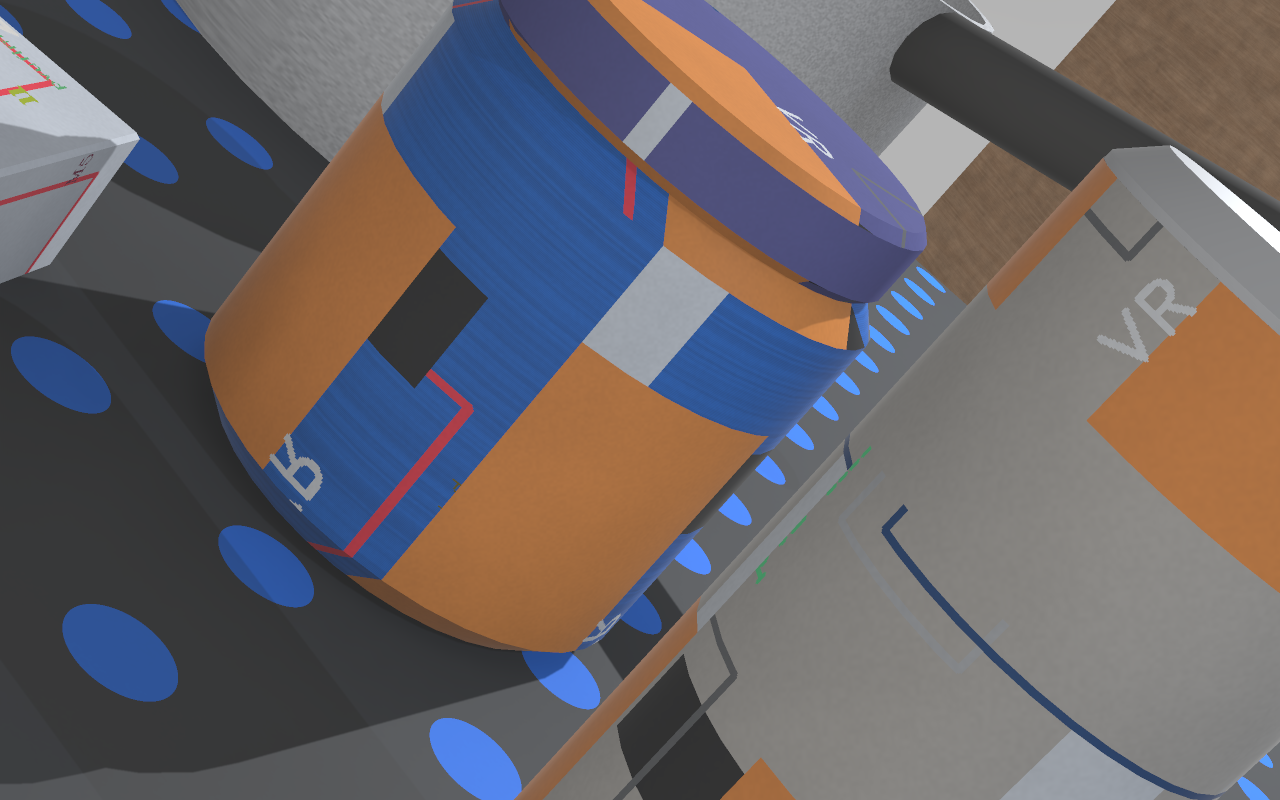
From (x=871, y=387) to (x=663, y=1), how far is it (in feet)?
1.091

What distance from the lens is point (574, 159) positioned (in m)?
0.279

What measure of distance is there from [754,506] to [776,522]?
0.849 feet

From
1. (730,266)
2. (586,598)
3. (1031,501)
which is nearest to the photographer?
(1031,501)

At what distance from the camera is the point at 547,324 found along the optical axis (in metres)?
0.283

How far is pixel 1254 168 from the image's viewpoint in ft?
15.930

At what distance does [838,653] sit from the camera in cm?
18.8

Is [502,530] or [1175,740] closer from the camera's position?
[1175,740]

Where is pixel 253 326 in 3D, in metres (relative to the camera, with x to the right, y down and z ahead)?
(-0.061, -0.012, 0.308)

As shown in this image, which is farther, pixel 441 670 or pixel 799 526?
pixel 441 670

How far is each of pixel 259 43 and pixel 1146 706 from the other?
1.061 feet

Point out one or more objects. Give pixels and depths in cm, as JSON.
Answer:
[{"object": "jar", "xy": [553, 310], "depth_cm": 28.3}]

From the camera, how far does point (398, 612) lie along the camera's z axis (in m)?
0.308

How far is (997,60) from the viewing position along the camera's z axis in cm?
45.1

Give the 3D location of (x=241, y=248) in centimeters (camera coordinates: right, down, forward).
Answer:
(-7.8, -2.9, 37.8)

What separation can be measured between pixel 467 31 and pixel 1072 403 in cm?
14.6

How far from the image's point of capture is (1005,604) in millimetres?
179

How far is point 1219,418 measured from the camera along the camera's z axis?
0.171 metres
